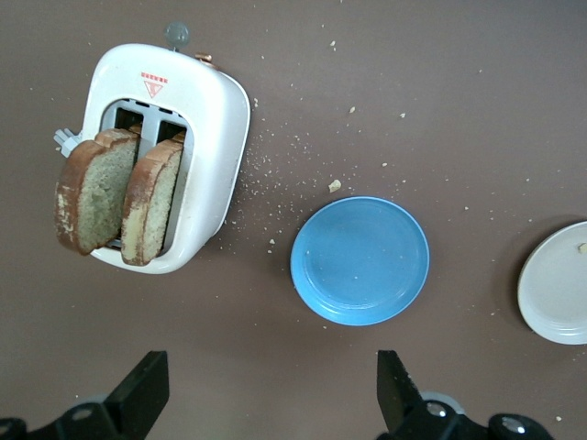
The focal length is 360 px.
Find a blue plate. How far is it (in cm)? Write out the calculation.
Position in the image: (359, 252)
Edge pixels: (291, 261), (428, 261)
Size in the image = 428 − 291 = 137 px
Physical size ≈ 19.8 cm
Distance from the camera = focal length × physical size / size in the image = 360 × 19.8 / 137 = 52.0 cm
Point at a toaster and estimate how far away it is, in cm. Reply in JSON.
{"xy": [161, 89], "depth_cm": 31.8}
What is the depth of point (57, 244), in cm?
53.3
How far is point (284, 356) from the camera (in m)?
0.581
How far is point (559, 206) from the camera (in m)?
0.509
